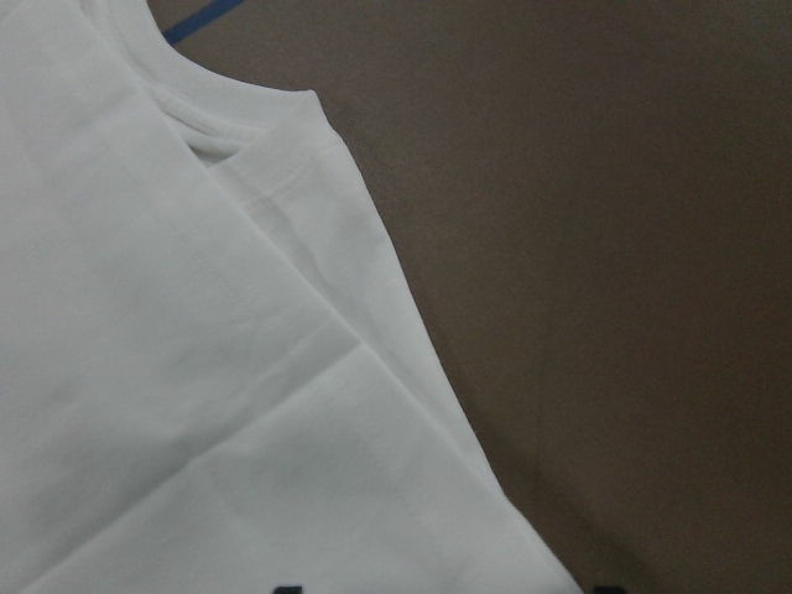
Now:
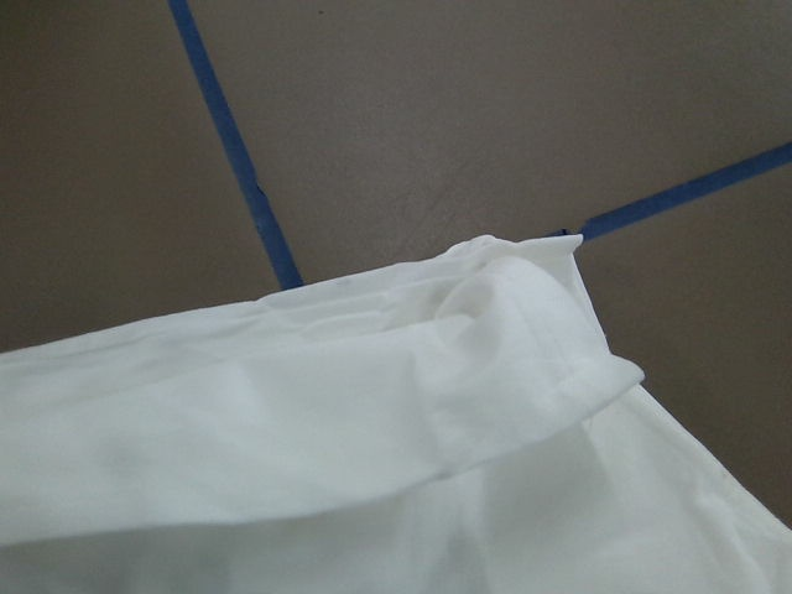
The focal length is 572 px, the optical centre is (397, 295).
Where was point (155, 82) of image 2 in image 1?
out of view
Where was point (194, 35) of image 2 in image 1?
out of view
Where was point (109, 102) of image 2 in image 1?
out of view
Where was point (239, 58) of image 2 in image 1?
out of view
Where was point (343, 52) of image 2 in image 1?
out of view
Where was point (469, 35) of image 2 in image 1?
out of view
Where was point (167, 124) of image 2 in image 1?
out of view
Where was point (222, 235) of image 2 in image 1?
out of view
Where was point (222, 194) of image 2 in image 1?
out of view
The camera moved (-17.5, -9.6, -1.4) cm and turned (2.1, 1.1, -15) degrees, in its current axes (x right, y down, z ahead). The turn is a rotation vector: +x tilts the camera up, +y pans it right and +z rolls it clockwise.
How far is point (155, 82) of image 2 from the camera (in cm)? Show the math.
Same point in image 1: out of view, so can't triangulate
Depth ~ 30.2 cm
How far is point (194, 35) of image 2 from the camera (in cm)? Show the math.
Same point in image 1: out of view, so can't triangulate
Depth ~ 31.8 cm
